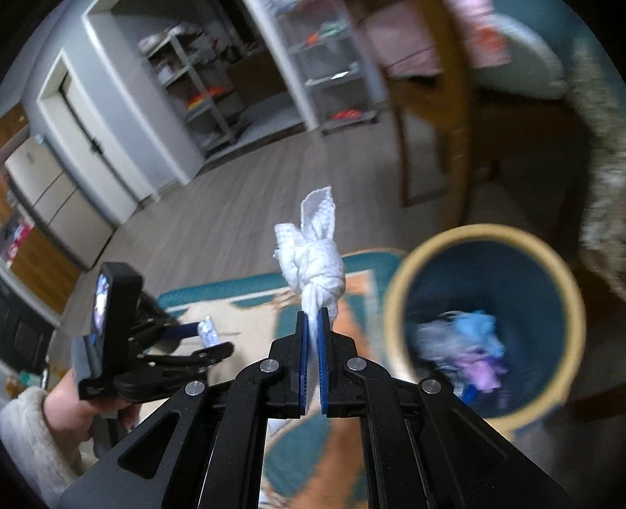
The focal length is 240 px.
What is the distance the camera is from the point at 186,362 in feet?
0.60

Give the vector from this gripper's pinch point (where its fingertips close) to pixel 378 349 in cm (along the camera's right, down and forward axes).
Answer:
(7.4, 6.8, 12.9)

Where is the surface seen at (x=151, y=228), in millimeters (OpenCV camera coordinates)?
(-1197, -222, 1481)

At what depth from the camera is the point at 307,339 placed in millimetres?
101

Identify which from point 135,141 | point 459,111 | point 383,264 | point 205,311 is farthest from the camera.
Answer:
point 135,141

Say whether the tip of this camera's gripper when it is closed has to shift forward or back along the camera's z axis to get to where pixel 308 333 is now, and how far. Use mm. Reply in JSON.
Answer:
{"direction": "back", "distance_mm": 22}

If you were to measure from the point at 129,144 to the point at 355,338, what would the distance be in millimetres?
2219

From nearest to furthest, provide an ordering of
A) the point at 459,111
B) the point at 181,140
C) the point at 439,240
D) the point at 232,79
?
1. the point at 459,111
2. the point at 439,240
3. the point at 181,140
4. the point at 232,79

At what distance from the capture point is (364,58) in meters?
0.97

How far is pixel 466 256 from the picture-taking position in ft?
0.97

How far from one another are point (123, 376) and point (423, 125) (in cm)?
137.3

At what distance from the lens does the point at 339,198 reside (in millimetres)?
856

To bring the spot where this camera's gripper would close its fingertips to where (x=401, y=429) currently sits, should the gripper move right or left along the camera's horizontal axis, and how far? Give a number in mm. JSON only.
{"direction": "right", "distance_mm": 22}

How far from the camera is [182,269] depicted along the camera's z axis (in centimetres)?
95.9

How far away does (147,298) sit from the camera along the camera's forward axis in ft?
1.13

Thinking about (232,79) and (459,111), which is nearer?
(459,111)

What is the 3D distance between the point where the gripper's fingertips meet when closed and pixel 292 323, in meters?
0.21

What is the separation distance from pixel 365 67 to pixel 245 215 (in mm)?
1089

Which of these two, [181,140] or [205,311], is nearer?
[205,311]

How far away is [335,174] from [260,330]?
79.7 cm

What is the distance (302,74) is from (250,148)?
0.71 meters

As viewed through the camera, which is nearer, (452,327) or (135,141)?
(452,327)

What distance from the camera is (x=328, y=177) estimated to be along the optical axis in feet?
3.17

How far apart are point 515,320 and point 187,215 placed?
5.026ft

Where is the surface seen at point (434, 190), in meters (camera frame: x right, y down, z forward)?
(0.404, -0.226, 0.709)

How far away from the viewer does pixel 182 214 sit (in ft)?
4.48

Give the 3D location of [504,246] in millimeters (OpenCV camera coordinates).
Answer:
(263, -17, 257)
